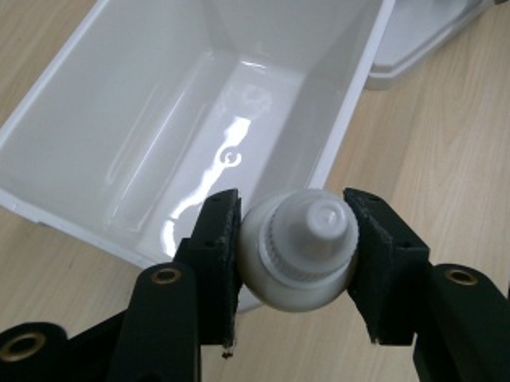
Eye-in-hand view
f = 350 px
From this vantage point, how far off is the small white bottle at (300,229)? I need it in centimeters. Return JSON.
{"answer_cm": 7.7}

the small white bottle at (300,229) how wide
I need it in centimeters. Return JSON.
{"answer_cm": 2.9}

